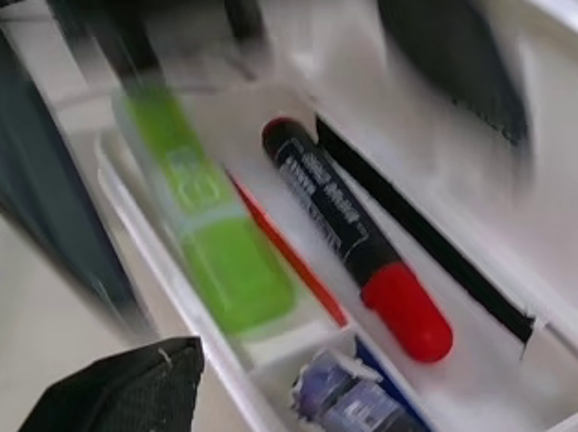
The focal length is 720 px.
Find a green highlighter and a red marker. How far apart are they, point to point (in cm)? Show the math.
Green highlighter: pixel (240, 278), depth ≈ 23.5 cm
Red marker: pixel (394, 296), depth ≈ 22.9 cm
Difference across the image ≈ 5.1 cm
Depth difference = 23.5 - 22.9 = 0.6 cm
Distance = √(difference across the image² + depth difference²) = √(5.1² + 0.6²) = 5.1 cm
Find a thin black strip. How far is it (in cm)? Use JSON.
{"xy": [346, 155], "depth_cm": 28.4}
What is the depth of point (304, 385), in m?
0.21
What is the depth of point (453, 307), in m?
0.25
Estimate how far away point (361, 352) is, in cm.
22.4
